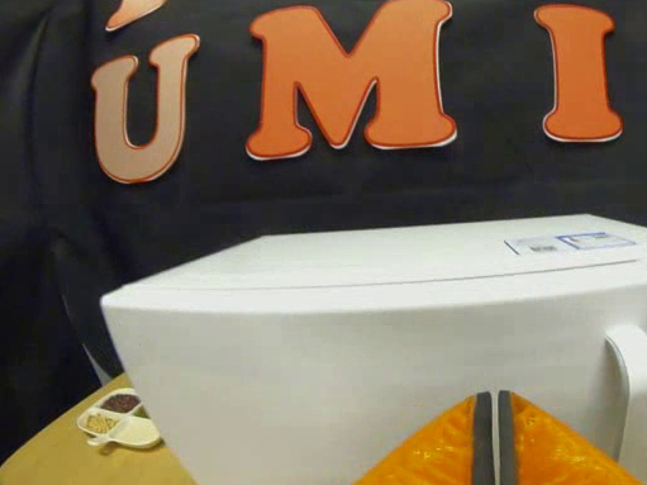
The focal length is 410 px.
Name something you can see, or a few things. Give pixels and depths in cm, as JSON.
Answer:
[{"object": "microwave oven", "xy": [383, 353], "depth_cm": 16.1}]

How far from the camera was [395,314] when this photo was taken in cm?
15.7

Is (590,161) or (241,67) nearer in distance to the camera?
(590,161)

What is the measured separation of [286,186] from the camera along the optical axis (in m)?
0.694

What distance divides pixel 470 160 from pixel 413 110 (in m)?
0.132

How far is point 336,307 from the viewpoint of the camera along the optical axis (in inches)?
6.43

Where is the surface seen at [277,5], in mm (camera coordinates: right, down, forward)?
(-132, -488, 650)

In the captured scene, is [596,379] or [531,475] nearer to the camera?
[531,475]

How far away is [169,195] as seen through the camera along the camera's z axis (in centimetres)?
76.7

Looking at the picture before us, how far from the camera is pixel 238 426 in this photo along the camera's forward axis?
0.194 metres

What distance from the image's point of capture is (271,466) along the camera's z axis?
199 millimetres

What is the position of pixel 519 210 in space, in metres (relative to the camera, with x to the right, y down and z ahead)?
(0.310, -0.057, 0.587)

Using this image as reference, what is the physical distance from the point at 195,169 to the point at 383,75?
15.43 inches

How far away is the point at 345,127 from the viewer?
2.122 feet

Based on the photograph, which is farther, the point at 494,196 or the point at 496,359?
the point at 494,196

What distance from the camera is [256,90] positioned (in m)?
0.682

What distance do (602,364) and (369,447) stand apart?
12.0 centimetres

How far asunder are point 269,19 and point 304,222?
43.2 cm
